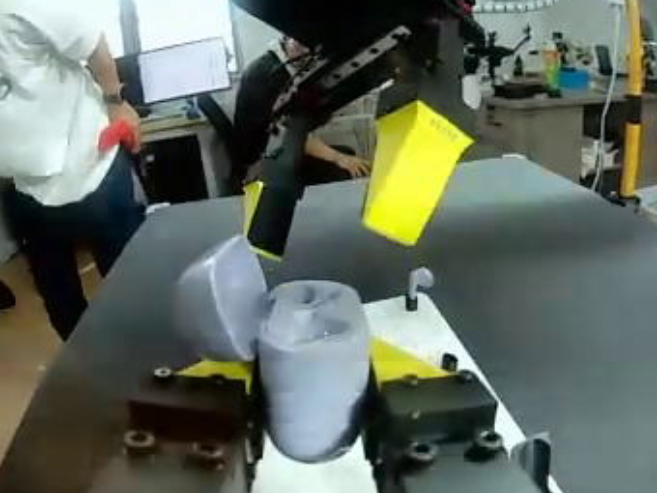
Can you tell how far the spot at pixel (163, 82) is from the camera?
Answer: 219.5 cm.
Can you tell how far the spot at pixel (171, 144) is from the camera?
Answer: 212.2 cm.
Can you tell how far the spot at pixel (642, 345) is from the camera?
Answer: 24.2 cm.
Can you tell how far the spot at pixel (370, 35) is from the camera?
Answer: 16.3 cm.
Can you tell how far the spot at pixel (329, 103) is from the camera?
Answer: 21.4 cm.
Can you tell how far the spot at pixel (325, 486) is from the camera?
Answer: 19.5 cm.
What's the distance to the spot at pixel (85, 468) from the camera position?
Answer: 20.4 cm.
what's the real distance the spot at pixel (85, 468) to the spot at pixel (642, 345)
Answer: 40.4 cm.
